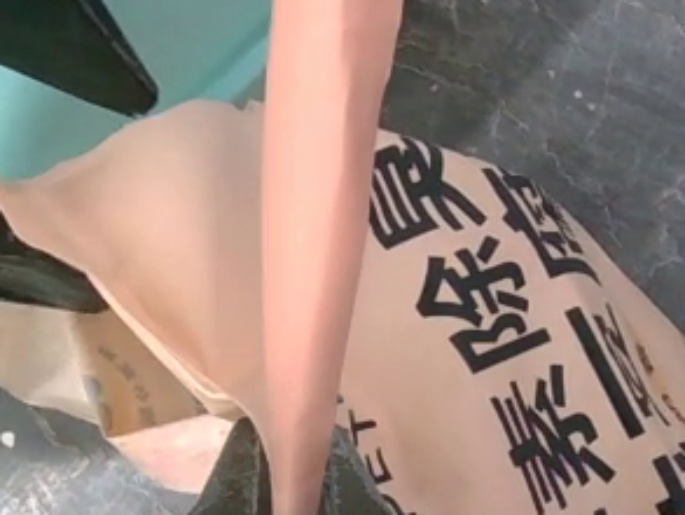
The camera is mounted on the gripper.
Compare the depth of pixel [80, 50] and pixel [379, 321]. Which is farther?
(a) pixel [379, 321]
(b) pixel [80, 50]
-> b
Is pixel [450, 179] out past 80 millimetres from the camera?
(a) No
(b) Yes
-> b
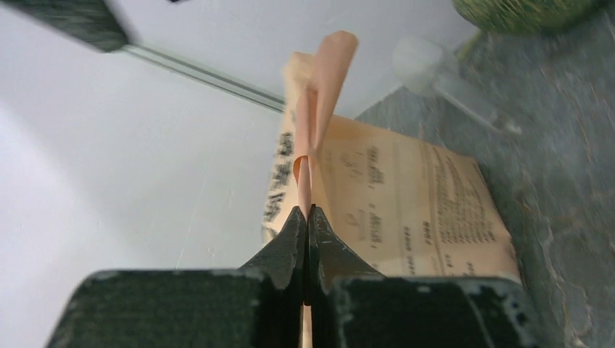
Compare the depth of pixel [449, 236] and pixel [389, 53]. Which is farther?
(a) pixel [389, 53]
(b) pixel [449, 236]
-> a
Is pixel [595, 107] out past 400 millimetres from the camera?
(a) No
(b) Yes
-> a
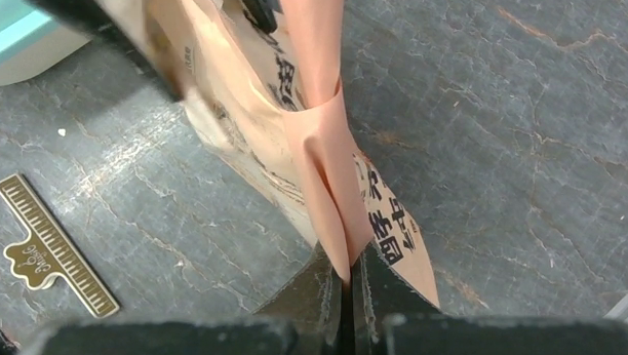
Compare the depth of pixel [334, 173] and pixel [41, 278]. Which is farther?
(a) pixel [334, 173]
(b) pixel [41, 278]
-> b
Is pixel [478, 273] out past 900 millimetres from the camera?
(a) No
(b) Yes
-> a
